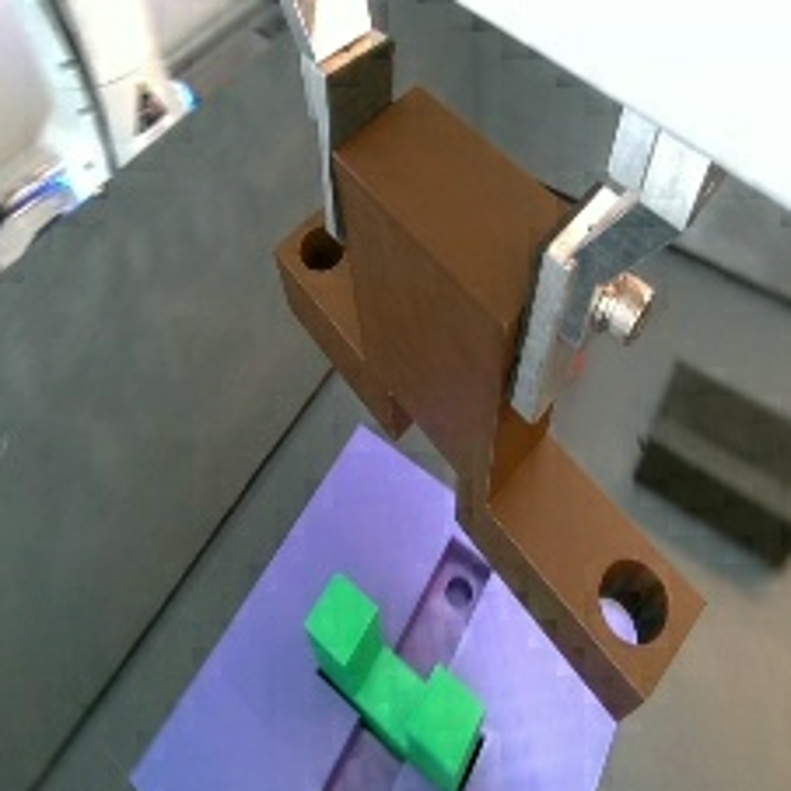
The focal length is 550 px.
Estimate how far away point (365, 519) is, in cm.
39.6
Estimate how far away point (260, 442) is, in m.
0.477
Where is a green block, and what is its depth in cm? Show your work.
Position in the image: (442, 729)
Edges: (411, 715), (474, 746)
Size in the image = sqrt((474 - 411)^2 + (746 - 715)^2) = 70 px
True size: about 3.3 cm
Depth = focal length * true size / size in the image = 550 * 3.3 / 70 = 25.9 cm
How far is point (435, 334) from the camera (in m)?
0.153
